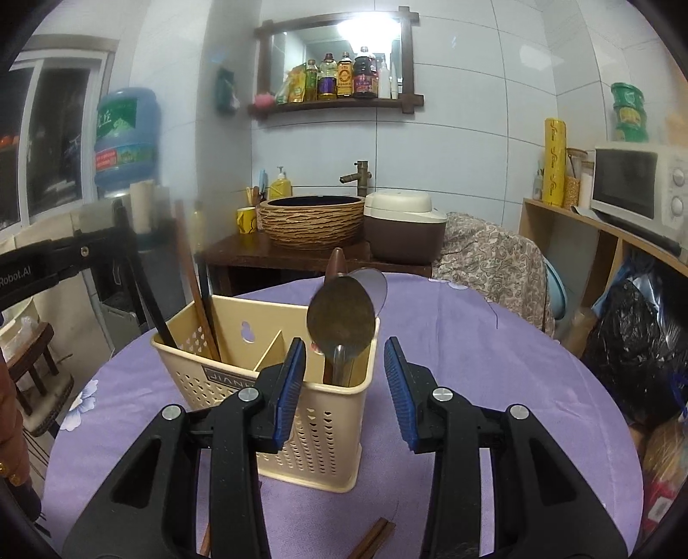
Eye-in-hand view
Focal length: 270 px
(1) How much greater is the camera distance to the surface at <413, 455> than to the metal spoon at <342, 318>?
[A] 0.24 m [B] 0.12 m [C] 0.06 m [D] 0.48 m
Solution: C
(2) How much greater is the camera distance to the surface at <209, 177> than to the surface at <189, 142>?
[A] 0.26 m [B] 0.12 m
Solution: B
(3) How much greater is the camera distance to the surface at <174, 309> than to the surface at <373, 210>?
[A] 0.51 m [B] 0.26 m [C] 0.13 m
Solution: B
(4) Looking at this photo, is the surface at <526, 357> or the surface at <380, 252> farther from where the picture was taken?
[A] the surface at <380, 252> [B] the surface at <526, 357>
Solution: A
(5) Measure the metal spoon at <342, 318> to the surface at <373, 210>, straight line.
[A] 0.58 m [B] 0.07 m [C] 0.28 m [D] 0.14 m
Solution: A
